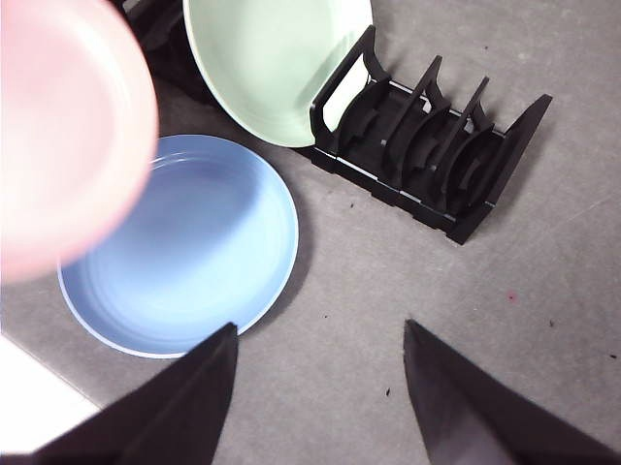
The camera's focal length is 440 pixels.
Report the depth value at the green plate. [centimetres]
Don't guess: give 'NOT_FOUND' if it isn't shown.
approx. 38.8 centimeters
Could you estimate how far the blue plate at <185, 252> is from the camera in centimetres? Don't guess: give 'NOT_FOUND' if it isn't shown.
approx. 38.4 centimeters
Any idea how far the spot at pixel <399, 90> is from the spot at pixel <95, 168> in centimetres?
approx. 28.8 centimeters
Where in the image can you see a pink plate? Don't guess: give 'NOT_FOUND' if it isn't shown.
<63, 136>
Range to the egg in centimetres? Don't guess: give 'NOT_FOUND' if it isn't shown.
NOT_FOUND
